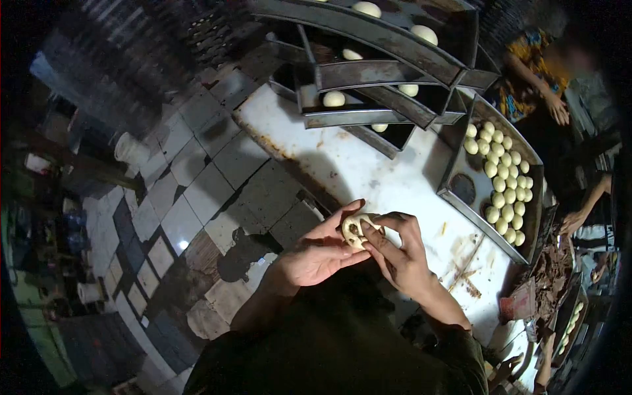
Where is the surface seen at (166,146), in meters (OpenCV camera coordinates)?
(-1.479, -0.542, 1.595)

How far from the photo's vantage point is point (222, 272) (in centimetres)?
134.4

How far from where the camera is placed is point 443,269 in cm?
42.7

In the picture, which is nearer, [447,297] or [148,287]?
[447,297]

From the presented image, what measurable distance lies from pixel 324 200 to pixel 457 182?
0.380 m

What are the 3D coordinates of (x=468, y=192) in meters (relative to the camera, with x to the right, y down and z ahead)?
(0.431, -0.022, 0.459)

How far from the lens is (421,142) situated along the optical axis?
0.499 meters

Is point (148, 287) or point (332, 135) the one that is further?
point (148, 287)

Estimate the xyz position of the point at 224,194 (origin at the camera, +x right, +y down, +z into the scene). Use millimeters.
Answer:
(-680, -43, 1426)

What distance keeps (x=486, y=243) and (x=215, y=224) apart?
1.580 m

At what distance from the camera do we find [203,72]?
1.678 meters

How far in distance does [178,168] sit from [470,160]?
6.530 feet

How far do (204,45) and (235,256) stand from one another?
86.34 inches

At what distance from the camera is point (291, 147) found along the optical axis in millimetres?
507

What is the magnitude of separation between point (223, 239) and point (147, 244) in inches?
35.05

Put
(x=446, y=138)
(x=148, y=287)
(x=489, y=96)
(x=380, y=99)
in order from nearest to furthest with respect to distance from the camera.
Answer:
(x=380, y=99)
(x=446, y=138)
(x=489, y=96)
(x=148, y=287)

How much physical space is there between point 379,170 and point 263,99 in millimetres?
394

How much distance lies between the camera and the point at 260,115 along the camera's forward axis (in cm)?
53.8

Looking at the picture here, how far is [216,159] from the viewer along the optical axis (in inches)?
58.97

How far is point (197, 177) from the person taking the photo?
1.472 m

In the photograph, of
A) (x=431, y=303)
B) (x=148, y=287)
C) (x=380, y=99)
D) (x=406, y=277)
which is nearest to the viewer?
(x=406, y=277)

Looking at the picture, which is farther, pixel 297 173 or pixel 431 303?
pixel 297 173

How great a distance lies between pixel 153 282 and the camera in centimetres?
131.9
